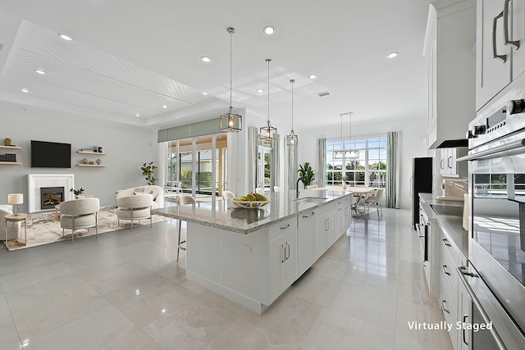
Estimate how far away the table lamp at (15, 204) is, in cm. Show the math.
Opposite edges: (15, 193), (15, 215)
Physical span ≈ 39.1 cm
Apparent span = 215 - 193 = 22 px
Focal length ≈ 220 px
Distance = focal length * physical span / apparent span = 220 * 39.1 / 22 = 391.0 cm
